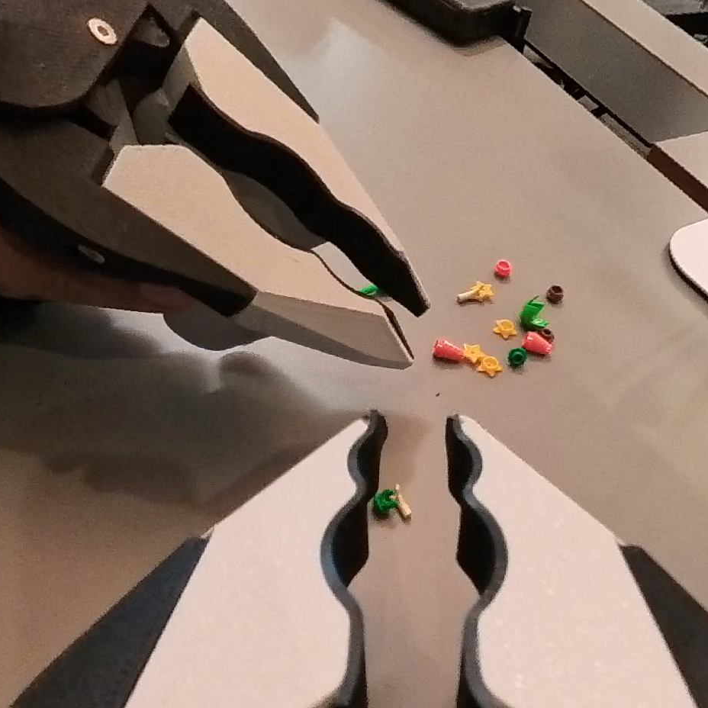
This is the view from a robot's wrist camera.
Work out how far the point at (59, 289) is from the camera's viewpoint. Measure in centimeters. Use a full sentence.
In camera coordinates, the point at (59, 289) has a depth of 19.1 centimeters.
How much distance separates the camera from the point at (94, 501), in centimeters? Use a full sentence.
The distance from the camera to the point at (94, 501) is 19.4 centimeters.
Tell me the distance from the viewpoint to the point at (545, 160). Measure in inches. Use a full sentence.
The point at (545, 160) lies at roughly 14.5 inches from the camera.
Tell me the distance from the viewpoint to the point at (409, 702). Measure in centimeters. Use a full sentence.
Measured from the camera, the point at (409, 702) is 15.7 centimeters away.
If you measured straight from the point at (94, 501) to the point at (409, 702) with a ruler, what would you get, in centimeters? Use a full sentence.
From the point at (94, 501) to the point at (409, 702) it is 11.4 centimeters.
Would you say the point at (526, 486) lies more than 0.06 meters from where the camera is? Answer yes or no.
Yes
